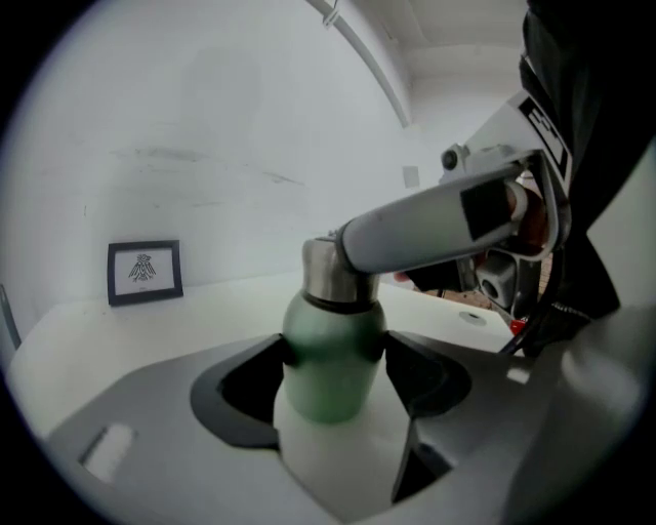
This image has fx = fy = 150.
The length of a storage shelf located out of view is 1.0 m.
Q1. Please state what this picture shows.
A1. The picture shows a green bottle with a metallic top held between dark gripper jaws at a white table, while a grey mechanical device reaches towards it from the right.

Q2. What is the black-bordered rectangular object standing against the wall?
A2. A framed picture

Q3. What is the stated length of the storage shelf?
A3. The stated length of the storage shelf is 1.0 m.

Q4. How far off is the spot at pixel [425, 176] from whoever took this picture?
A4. Around 54.2in

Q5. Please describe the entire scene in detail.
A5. A green bottle with a silver metallic top stands between the dark jaws of a gripper, above a white table. A second device with a grey, rounded arm reaches in from the right and touches the top of the bottle, with dark fabric visible behind it. A small black-framed picture stands on the table to the left, against a white wall with some scuff marks.

